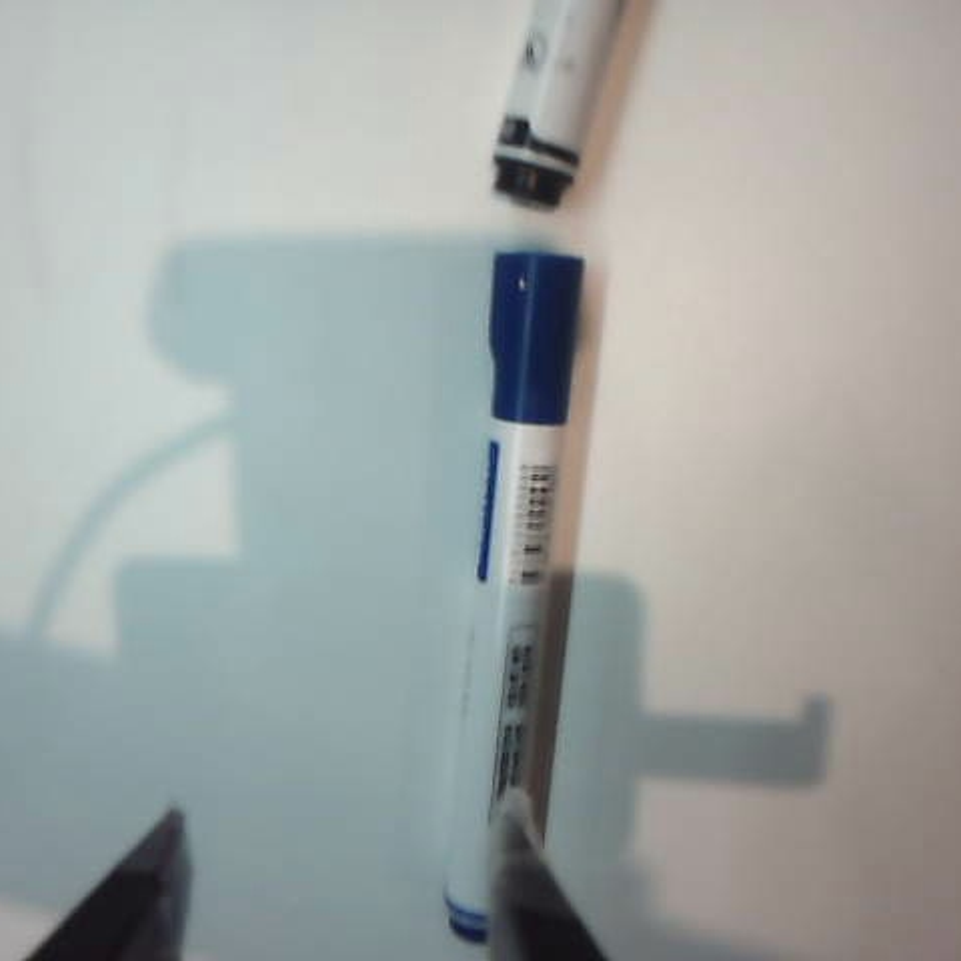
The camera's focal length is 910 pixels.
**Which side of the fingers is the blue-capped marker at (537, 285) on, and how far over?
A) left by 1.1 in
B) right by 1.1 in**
B

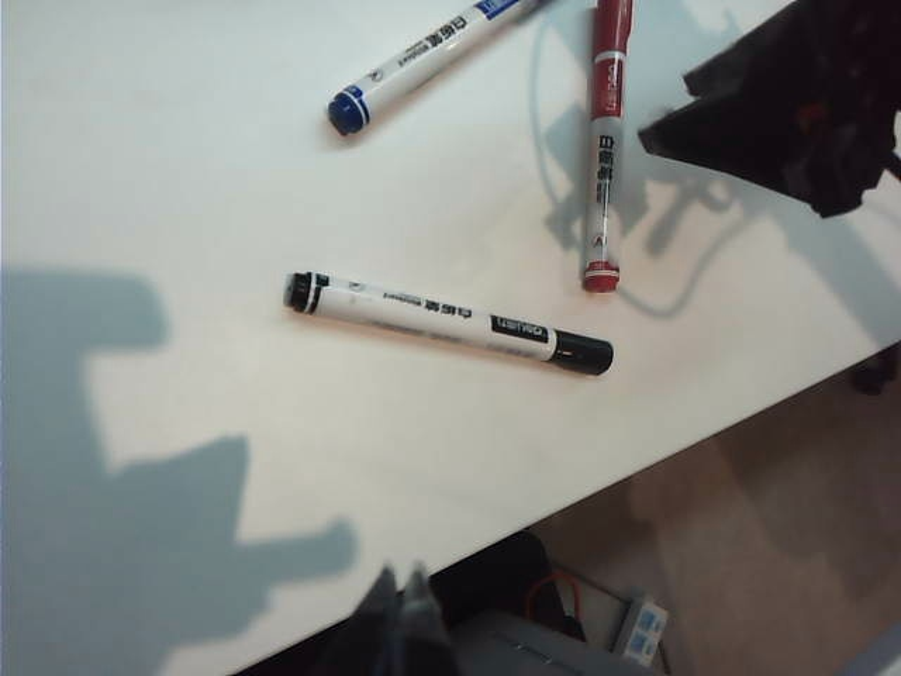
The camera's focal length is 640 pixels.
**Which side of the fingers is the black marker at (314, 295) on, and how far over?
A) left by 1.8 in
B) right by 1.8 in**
A

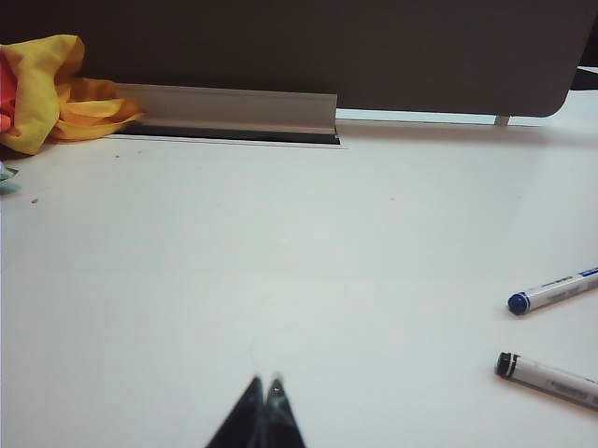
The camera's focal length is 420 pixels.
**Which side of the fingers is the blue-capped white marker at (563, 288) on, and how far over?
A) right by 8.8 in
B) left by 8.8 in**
A

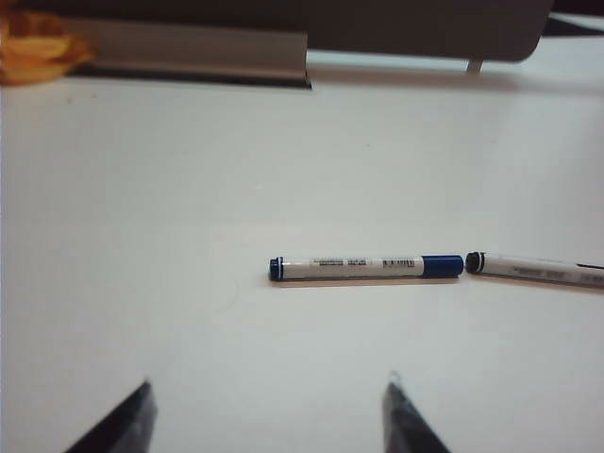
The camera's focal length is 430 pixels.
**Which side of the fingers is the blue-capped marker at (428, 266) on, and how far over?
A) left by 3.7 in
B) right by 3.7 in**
B

